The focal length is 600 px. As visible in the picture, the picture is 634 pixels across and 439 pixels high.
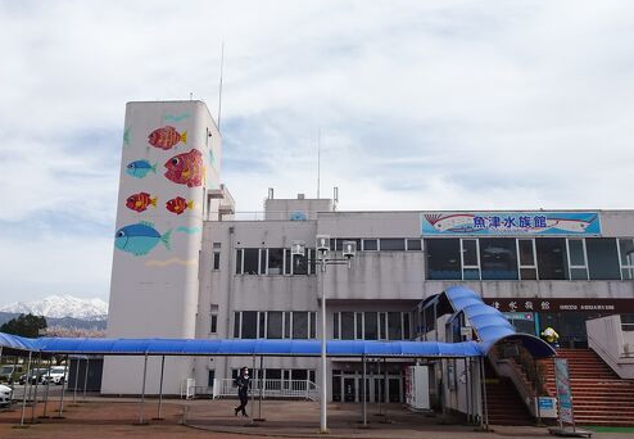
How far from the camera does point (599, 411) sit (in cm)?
2450

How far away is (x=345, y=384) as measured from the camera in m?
39.5

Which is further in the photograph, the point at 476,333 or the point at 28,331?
the point at 28,331

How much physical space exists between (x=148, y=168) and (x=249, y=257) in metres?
9.54

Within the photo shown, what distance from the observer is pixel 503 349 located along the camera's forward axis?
2679cm

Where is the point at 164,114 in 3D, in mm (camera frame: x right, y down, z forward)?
(-10973, -7532, 43146)

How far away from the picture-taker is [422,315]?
38128mm

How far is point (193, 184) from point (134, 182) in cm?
425

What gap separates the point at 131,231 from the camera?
41.7 metres

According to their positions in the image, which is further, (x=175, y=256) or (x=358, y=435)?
(x=175, y=256)

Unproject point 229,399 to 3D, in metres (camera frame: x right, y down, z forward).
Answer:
(-5.61, 11.49, 38.20)

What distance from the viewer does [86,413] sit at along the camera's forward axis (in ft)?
88.1

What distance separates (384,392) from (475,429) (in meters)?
18.5

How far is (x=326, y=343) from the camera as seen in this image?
24.0 meters

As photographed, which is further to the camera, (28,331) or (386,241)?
(28,331)

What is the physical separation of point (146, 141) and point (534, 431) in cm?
3194

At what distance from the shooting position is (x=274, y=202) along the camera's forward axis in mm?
59076

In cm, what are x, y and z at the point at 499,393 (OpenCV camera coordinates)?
(771, 735, 2575)

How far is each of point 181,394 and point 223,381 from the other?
287 cm

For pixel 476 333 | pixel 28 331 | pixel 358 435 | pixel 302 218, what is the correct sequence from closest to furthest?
pixel 358 435
pixel 476 333
pixel 302 218
pixel 28 331

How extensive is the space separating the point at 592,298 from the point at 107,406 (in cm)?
2907

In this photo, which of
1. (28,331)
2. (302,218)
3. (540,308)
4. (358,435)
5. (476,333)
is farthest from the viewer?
(28,331)

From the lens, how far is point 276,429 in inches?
837
